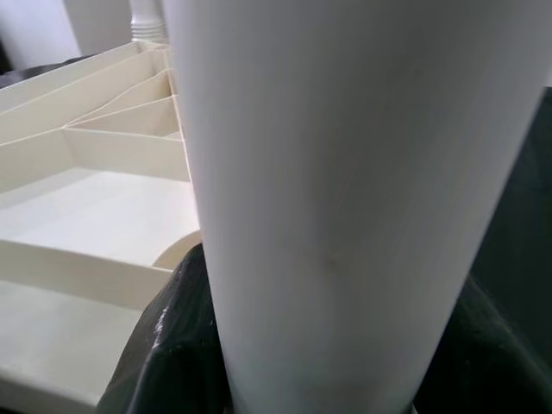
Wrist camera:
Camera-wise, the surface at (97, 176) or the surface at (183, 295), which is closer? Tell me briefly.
The surface at (183, 295) is the nearer one.
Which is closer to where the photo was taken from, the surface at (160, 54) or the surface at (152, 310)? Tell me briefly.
The surface at (152, 310) is in front.
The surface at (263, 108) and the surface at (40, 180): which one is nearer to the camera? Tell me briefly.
The surface at (263, 108) is the nearer one.
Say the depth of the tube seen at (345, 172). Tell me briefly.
I'd say 4.8 cm.
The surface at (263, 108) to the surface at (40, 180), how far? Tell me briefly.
~26.4 cm
